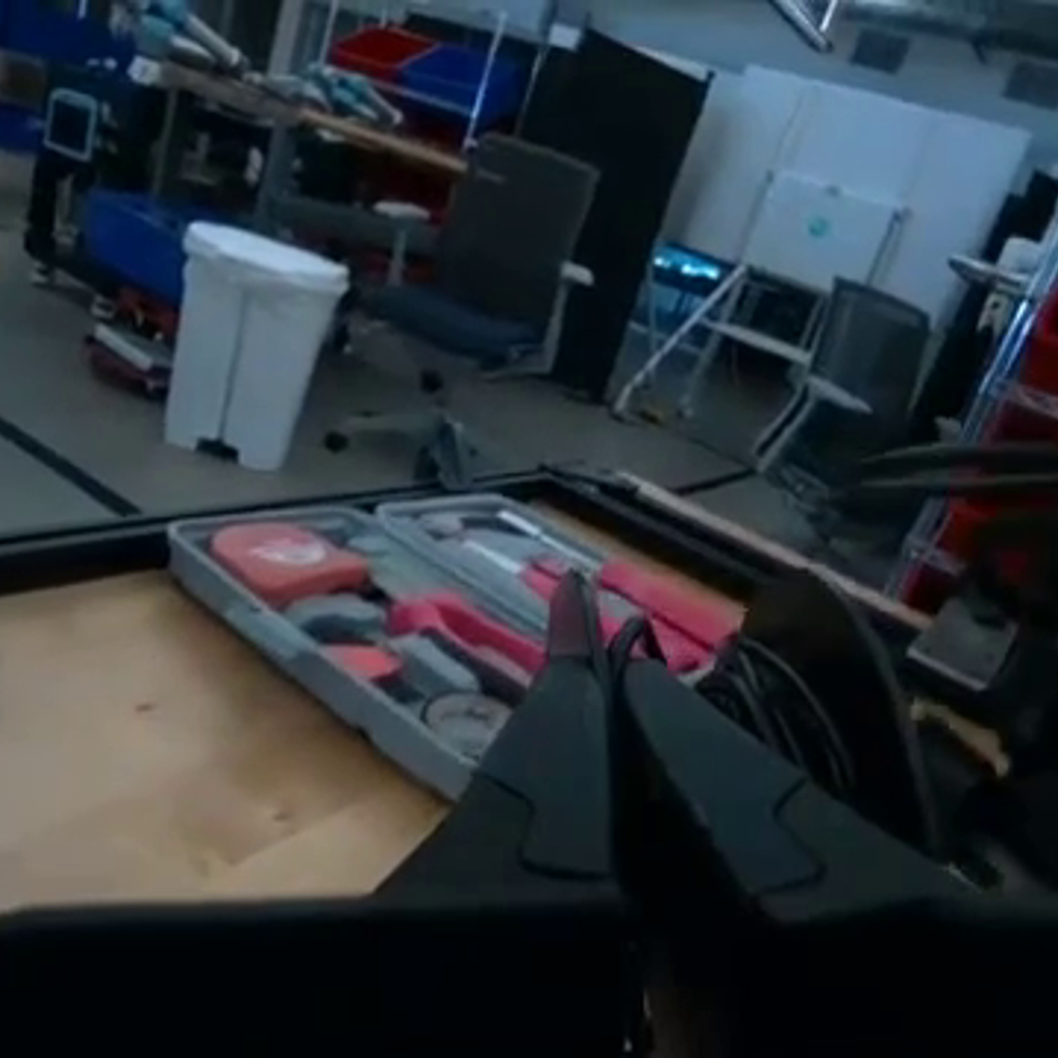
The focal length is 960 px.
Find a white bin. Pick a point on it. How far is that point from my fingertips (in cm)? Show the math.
Where the fingertips would meet: at (620, 703), depth ≈ 11.0 cm
White bin: at (257, 342), depth ≈ 259.0 cm
Forward = object depth − fingertip depth = 259.0 − 11.0 = 248.0 cm
Right of the fingertips ≈ -75.9 cm
Down from the fingertips ≈ -54.9 cm
Distance = √(forward² + right² + down²) = √(248.0² + (-75.9)² + (-54.9)²) = 265.1 cm
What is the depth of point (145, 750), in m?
0.321
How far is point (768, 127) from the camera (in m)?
4.424
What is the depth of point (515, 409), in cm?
385.9
